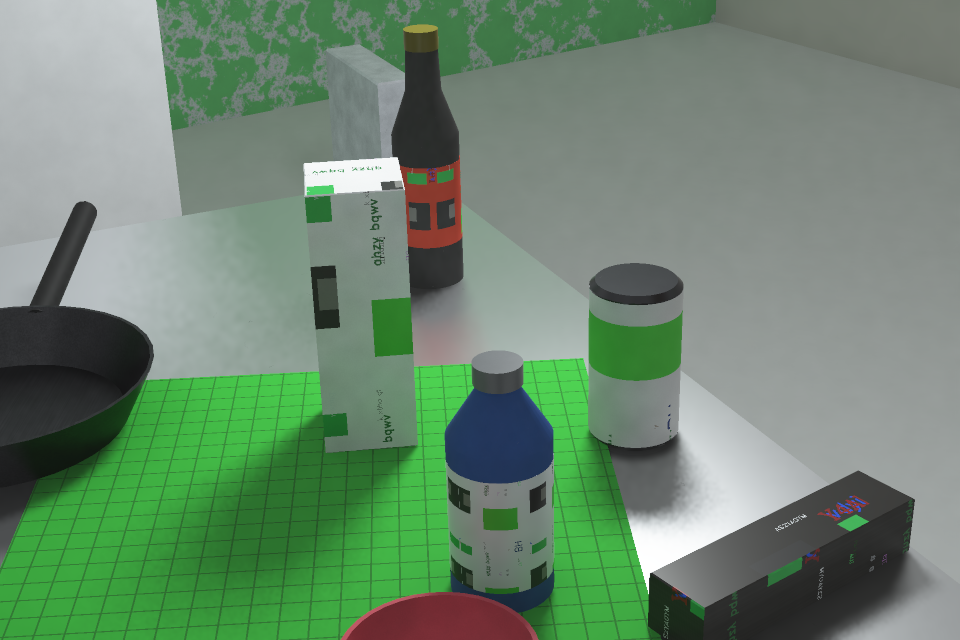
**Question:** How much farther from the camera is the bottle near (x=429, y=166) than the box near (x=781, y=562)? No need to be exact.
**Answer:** 16 inches

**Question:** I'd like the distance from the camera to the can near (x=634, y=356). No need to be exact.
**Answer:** 39 inches

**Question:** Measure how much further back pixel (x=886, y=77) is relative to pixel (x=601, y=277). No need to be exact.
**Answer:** 137 inches

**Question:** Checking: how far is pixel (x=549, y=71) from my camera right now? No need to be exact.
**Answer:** 184 inches

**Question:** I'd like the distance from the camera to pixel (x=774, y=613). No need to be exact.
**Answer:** 33 inches

